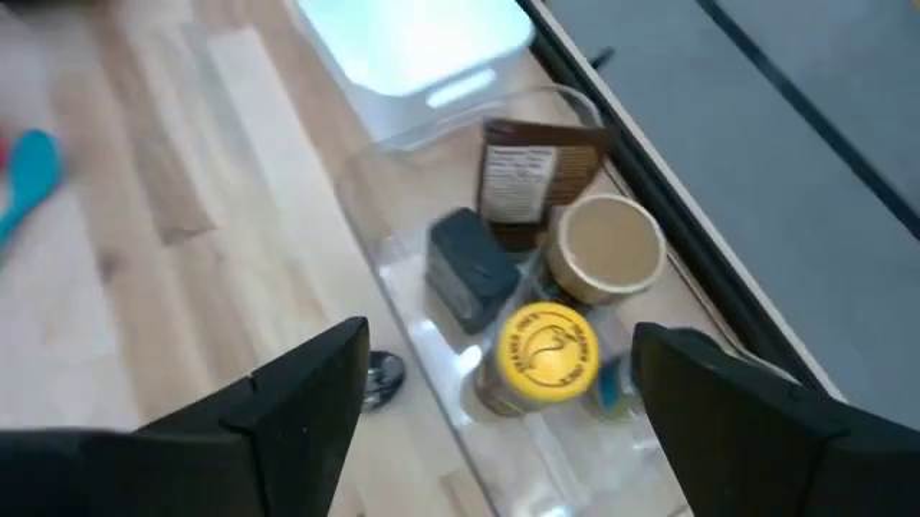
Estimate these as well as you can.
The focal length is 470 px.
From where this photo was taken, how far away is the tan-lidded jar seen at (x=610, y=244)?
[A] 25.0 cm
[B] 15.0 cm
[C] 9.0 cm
[A]
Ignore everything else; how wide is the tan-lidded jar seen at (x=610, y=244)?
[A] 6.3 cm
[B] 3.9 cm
[A]
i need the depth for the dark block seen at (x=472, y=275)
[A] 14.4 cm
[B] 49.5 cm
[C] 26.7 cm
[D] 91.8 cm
[C]
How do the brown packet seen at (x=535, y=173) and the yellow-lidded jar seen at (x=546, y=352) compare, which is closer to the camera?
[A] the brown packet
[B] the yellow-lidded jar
[B]
